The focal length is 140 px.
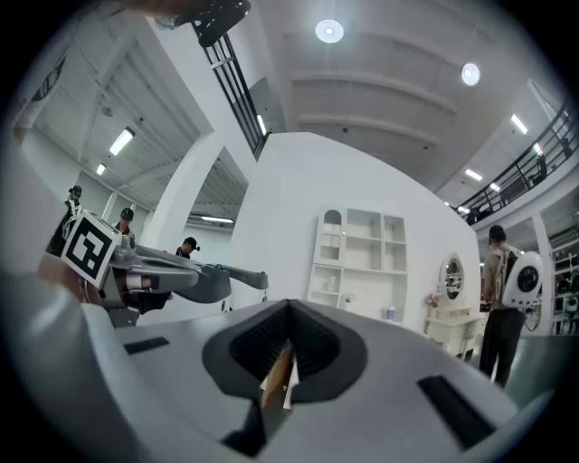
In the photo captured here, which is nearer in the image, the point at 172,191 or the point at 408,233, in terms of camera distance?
the point at 172,191

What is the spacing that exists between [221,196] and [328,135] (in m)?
4.30

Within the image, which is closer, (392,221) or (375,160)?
(392,221)

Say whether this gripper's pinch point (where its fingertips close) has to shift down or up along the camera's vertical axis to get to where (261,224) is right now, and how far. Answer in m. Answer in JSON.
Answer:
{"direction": "up", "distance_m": 0.150}

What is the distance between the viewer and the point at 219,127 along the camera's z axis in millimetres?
1232

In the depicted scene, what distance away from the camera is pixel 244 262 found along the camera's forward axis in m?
1.64

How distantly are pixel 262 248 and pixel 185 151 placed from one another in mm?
1990

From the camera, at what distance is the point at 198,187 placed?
1151 mm

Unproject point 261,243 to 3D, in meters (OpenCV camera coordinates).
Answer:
(-0.385, 0.147, 1.691)

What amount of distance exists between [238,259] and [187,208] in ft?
2.87

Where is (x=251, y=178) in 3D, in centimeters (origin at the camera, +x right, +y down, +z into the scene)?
(-64.8, -87.6, 210.2)

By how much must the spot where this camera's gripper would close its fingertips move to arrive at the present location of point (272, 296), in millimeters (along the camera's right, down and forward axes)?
(-207, 677, 1354)

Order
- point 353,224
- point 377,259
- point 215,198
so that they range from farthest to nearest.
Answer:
1. point 215,198
2. point 353,224
3. point 377,259

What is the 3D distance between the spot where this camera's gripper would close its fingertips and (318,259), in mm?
1215

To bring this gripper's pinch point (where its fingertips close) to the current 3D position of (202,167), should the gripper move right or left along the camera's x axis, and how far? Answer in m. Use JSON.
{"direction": "left", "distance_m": 0.887}

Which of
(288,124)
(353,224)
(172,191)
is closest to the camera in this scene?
(172,191)

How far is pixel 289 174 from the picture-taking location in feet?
6.57

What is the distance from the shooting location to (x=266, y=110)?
3.50 meters

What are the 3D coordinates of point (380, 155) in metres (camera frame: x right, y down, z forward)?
(3.273, -2.809, 4.129)

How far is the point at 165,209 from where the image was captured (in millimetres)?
886

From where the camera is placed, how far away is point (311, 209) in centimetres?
174.9

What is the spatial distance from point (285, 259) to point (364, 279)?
3.055ft

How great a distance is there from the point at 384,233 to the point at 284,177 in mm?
1548

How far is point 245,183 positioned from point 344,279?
200.2cm

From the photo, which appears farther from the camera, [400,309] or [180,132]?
[180,132]

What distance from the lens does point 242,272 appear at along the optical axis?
1.01 meters

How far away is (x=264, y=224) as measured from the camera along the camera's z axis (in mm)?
1772
